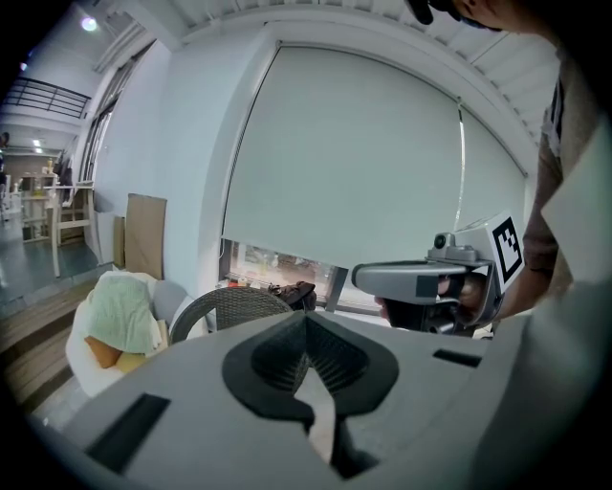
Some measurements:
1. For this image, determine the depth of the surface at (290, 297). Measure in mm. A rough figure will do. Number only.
877
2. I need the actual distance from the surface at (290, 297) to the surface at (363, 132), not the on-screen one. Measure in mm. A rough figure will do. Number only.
1209
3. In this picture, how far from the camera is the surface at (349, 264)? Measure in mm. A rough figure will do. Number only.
954
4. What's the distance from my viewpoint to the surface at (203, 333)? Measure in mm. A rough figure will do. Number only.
677
